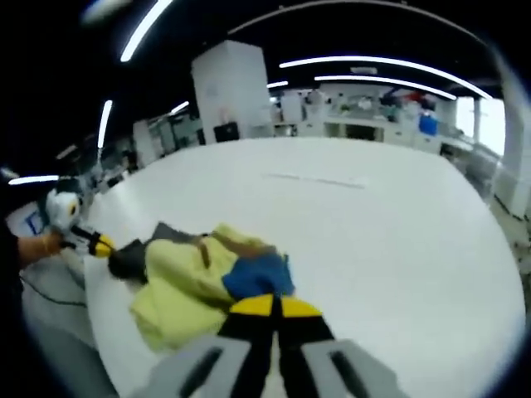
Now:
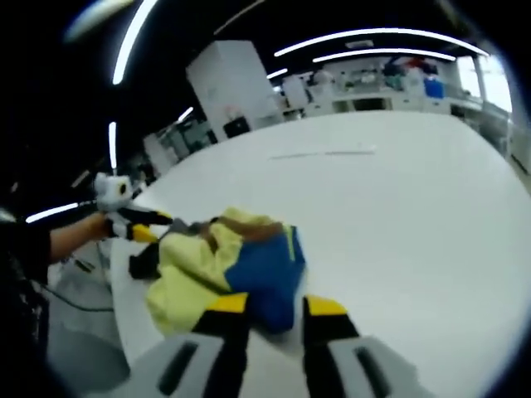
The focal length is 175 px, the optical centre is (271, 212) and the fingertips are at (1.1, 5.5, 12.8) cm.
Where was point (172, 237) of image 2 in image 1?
[160, 244]
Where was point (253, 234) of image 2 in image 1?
[245, 252]
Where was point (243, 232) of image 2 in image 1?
[235, 250]
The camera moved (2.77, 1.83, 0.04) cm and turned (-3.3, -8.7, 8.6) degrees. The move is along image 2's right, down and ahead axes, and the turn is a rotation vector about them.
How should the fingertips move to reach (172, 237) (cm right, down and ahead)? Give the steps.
Same point in image 1: (160, 244)
Lens distortion: too large to triangulate
Estimated depth ≈ 20.4 cm
Right of the camera ≈ -13.2 cm
Down from the camera ≈ 3.3 cm
From the fingertips = (right, down, depth) − fingertips = (-13.2, 3.3, 20.4) − (1.1, 5.5, 12.8) = (-14.3, -2.2, 7.6) cm
If I closed now, would that point be between the fingertips? no
